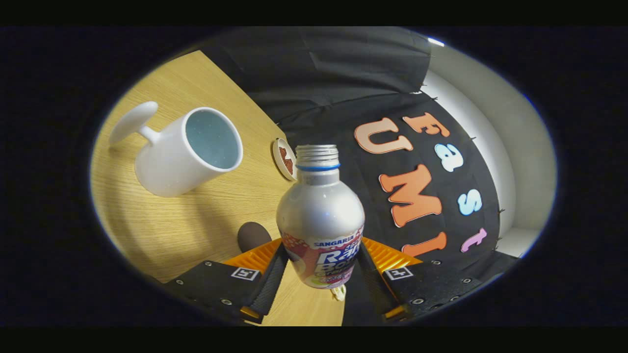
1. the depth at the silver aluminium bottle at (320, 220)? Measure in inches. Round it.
4in, roughly.
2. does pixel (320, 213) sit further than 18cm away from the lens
No.
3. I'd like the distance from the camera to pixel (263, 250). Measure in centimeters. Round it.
Estimated at 11cm.
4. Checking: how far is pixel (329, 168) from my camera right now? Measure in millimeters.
Somewhere near 95mm.
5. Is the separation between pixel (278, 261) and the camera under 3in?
No.
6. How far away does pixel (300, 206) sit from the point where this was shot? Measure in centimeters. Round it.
Somewhere near 10cm.
